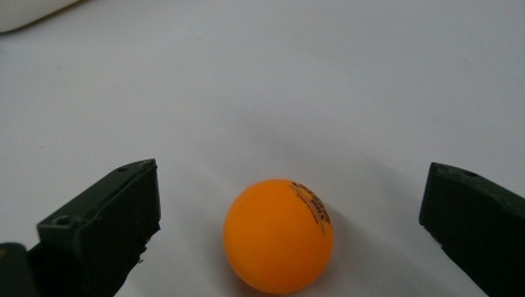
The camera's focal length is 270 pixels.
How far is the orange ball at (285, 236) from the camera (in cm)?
9.2
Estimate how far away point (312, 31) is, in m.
0.20
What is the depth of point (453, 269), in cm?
10.5
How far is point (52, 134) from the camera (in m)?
0.16
